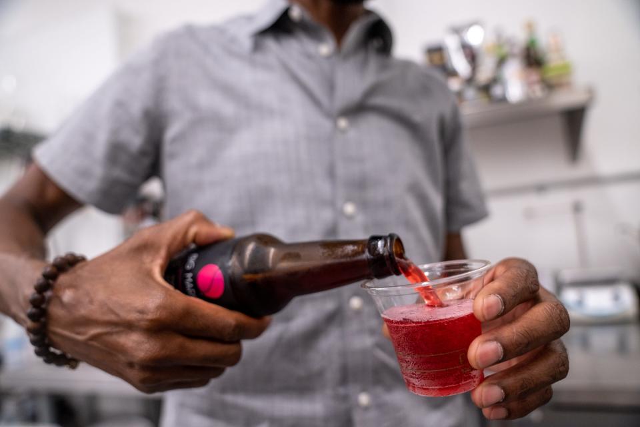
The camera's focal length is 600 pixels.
Any idea how wide the brown bottle is?
Answer: 52 mm.
What's the physical length of the clear plastic cup at pixel 434,326?
Answer: 78 mm.
From the camera, how far is the clear plastic cup at pixel 434,326?
Answer: 348 mm.
What's the range from the camera to the brown bottle?
Answer: 432 mm.
Between the clear plastic cup at pixel 434,326 and the brown bottle at pixel 279,268, what's the distance?
Answer: 131 mm.
What is the maximum extent of the beaded bracelet?
Answer: 73 mm.
